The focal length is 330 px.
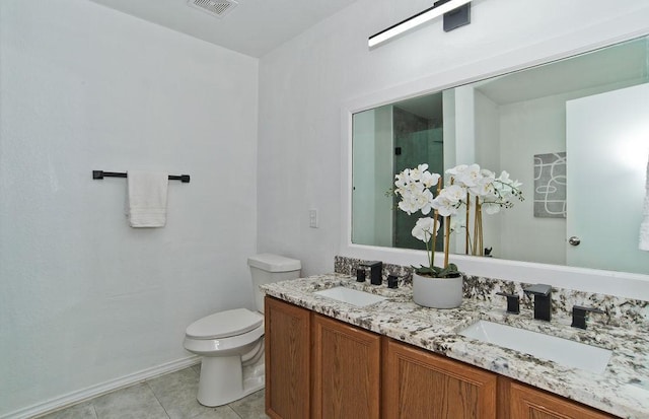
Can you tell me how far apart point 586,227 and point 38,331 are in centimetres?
269

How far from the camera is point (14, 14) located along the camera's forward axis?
5.82ft

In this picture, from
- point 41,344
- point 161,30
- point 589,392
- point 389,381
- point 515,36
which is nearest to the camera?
point 589,392

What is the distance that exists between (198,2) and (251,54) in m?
0.69

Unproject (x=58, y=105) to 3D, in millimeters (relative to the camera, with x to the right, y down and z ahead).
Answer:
(-1531, -601, 1901)

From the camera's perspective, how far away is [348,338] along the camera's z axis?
123 centimetres

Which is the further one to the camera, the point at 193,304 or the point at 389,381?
the point at 193,304

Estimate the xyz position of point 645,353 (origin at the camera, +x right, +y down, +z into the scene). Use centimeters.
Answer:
(85, 38, 87)

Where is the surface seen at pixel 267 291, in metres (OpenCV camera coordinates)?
(-0.28, 0.40, 1.63)

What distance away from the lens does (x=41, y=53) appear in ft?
6.07

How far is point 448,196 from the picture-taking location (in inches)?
49.9

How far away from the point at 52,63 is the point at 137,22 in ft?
1.90

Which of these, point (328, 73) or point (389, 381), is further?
point (328, 73)

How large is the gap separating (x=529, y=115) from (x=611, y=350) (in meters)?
0.85

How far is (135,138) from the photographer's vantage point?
216 centimetres

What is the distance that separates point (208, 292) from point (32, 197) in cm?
120

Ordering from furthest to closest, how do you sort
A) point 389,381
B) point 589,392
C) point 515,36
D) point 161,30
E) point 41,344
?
point 161,30, point 41,344, point 515,36, point 389,381, point 589,392

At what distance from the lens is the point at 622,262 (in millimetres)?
1086

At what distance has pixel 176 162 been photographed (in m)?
2.34

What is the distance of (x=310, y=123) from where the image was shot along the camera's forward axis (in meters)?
2.21

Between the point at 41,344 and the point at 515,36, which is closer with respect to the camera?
the point at 515,36

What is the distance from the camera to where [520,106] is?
4.32 ft

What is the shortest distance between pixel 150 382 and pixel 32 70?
198 centimetres
